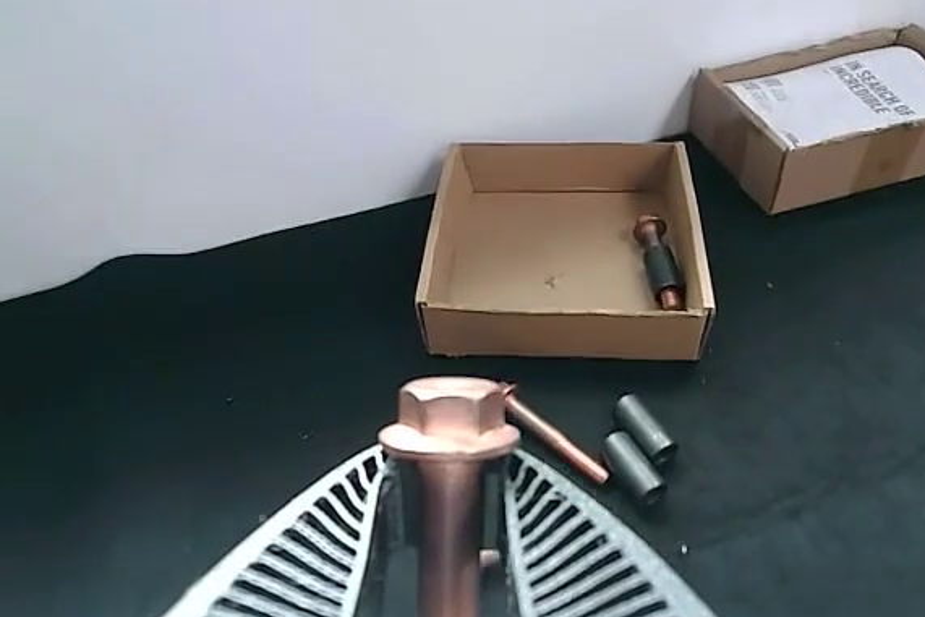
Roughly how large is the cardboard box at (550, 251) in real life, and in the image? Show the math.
Real size ≈ 15.8 cm
Edges: (426, 251), (703, 251)
Apparent size = 703 − 426 = 277 px
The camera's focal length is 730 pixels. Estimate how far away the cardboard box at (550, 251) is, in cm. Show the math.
Distance = focal length × real size ÷ apparent size = 730 × 15.8 ÷ 277 = 41.6 cm
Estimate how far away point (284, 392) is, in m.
0.388
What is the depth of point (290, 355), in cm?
40.7
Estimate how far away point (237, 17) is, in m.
0.386
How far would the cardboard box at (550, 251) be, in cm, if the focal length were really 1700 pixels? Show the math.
Distance = focal length × real size ÷ apparent size = 1700 × 15.8 ÷ 277 = 97.0 cm
